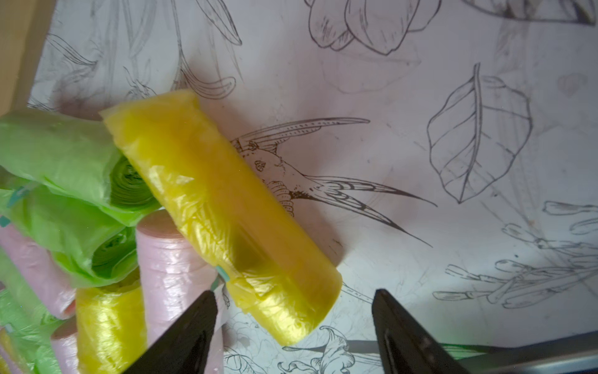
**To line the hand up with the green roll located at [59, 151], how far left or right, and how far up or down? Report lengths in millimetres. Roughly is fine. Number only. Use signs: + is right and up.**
(-152, 45)

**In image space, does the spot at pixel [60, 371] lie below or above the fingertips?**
below

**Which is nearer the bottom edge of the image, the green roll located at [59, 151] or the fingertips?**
the fingertips

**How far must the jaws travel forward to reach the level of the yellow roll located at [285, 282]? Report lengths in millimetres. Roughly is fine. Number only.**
10

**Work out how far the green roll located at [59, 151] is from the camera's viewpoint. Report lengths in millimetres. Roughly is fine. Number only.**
135

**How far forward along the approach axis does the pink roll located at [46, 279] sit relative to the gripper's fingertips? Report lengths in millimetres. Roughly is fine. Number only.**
72

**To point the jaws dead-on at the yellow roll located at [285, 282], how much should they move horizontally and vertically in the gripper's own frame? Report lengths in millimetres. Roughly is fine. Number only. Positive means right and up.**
(-5, 1)

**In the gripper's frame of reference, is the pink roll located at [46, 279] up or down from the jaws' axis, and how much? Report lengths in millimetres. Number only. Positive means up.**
-73

